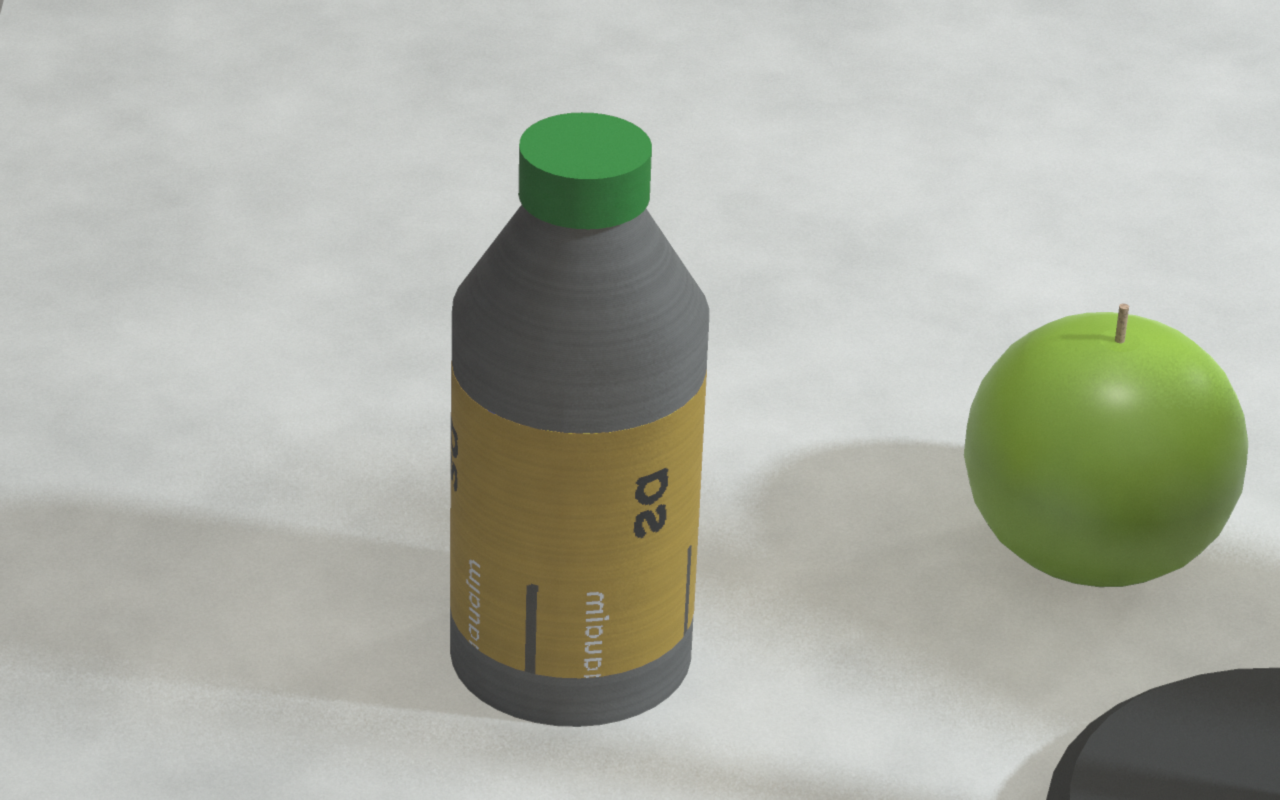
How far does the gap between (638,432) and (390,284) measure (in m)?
0.222

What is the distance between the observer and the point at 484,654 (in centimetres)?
85.8

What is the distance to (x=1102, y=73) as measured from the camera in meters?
1.140

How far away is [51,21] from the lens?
1.145 metres

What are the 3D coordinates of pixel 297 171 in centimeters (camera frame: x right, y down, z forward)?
(-10.3, -6.9, 107.2)

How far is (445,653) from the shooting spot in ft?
2.892

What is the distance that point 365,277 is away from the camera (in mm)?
1024

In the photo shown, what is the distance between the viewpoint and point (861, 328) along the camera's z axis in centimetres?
101.0

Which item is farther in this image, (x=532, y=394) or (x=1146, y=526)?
(x=1146, y=526)

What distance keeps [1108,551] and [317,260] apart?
0.268m

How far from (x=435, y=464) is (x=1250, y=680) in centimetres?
22.7

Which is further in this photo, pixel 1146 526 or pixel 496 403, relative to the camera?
pixel 1146 526

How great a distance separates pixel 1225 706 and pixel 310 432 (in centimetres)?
26.1

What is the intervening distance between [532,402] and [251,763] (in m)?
0.114

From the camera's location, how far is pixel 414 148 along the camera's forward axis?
3.562 feet

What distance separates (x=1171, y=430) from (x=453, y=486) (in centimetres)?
17.7

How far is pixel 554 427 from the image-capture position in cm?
81.1

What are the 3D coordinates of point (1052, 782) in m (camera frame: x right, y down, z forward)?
(0.096, 0.089, 0.827)

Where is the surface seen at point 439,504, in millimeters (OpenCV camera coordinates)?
(-52, 27, 933)

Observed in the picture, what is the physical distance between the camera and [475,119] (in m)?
1.102
